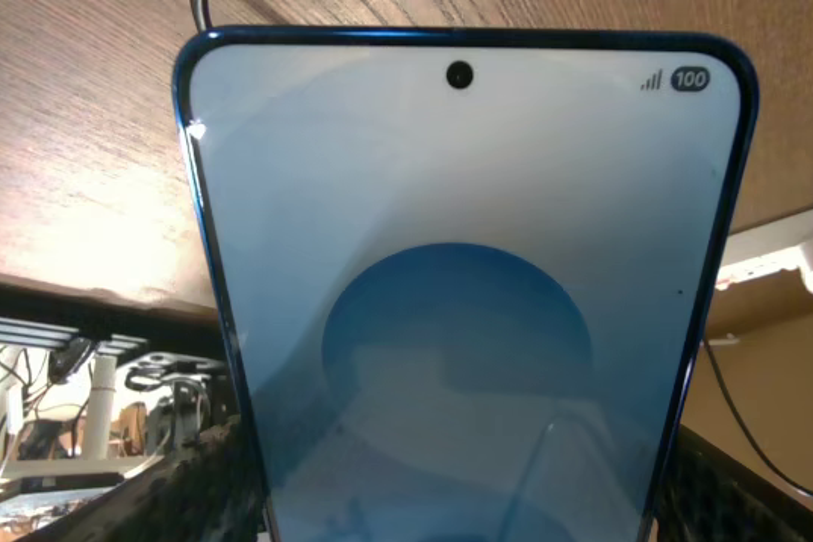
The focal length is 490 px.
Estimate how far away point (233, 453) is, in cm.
8.4
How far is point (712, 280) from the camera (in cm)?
6.8
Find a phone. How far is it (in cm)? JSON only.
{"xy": [464, 183], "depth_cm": 6.4}
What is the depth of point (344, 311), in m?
0.074
